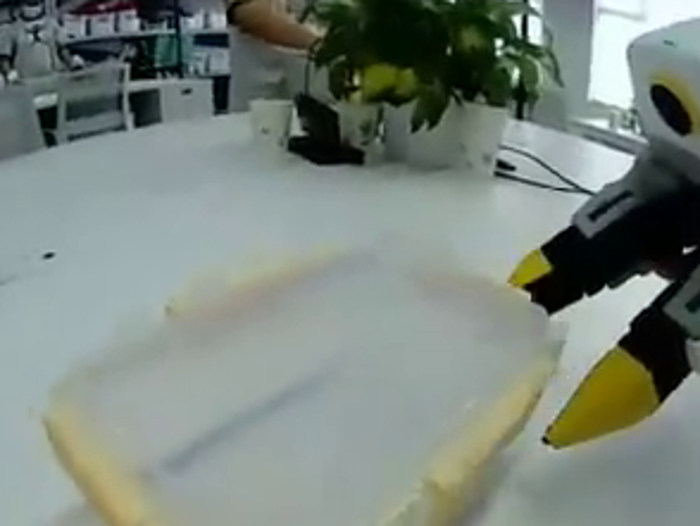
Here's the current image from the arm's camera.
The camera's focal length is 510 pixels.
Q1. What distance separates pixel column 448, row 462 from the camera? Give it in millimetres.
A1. ~125 mm

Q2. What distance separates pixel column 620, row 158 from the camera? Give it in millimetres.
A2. ~1389 mm

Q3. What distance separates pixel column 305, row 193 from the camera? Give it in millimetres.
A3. ~570 mm

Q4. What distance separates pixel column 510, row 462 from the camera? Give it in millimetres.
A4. ~218 mm

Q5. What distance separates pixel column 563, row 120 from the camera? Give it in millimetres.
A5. ~3404 mm

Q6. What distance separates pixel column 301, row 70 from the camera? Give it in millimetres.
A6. ~1480 mm

